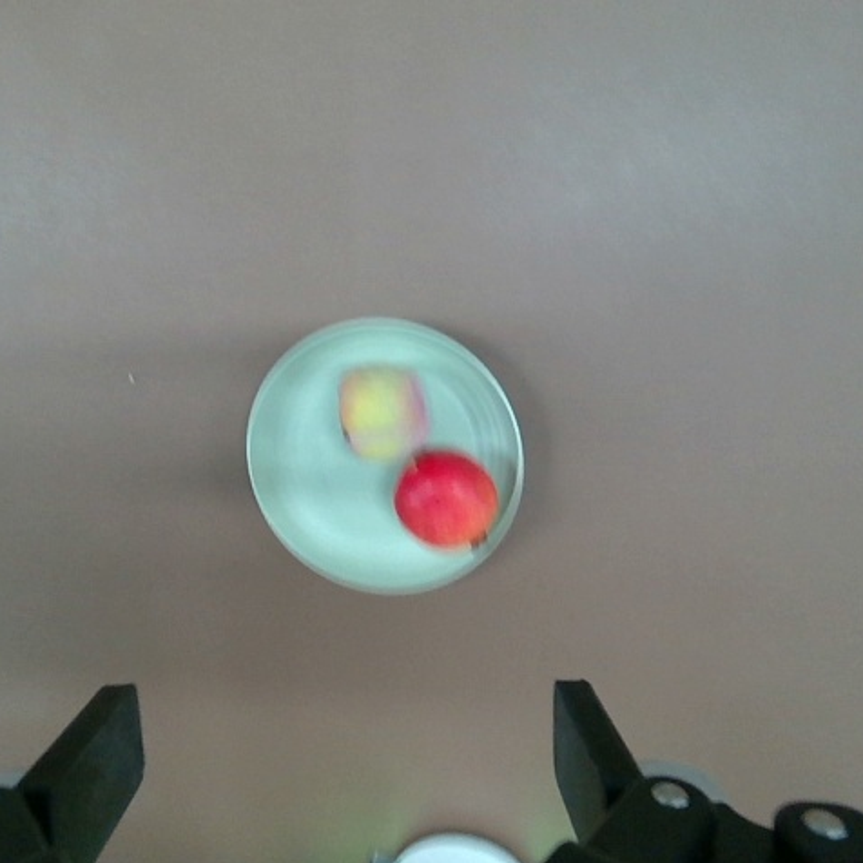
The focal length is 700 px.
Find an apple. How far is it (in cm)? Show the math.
Location: (446, 499)
Edges: (396, 500), (497, 500)
Size in pixels = 497 - 396 = 101 px
Physical size ~ 7.5 cm
Depth = focal length * physical size / size in pixels = 700 * 7.5 / 101 = 52.0 cm
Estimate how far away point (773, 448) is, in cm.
52.9
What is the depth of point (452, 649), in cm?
62.4
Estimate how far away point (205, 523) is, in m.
0.64
